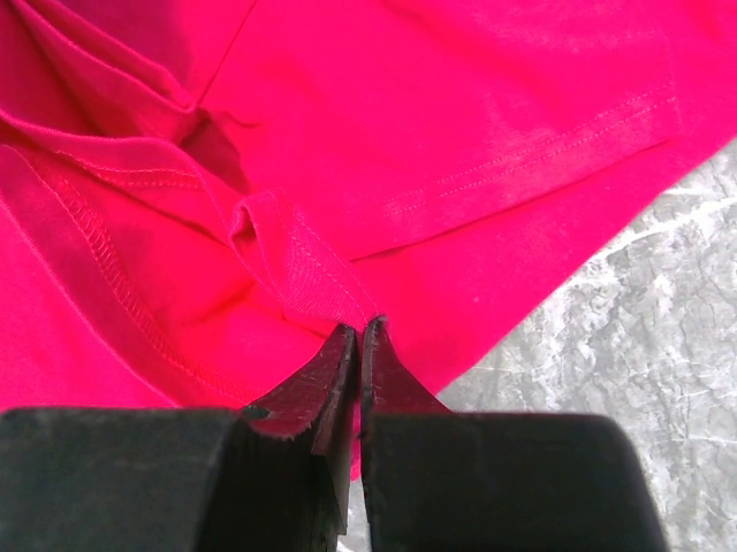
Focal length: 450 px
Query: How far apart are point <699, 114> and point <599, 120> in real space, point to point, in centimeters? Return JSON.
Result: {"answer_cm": 4.4}
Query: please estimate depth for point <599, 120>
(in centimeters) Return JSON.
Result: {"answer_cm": 19.7}
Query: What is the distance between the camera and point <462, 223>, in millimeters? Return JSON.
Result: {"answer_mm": 206}
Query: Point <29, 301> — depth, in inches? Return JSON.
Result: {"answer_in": 8.4}
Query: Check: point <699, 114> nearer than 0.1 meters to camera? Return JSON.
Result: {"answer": false}
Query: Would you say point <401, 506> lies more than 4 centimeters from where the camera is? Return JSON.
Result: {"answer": false}
